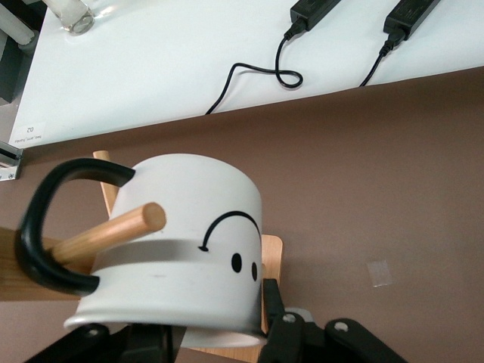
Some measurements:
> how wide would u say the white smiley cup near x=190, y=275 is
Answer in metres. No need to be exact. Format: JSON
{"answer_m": 0.10}
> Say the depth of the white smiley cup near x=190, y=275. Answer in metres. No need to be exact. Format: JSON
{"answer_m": 0.11}
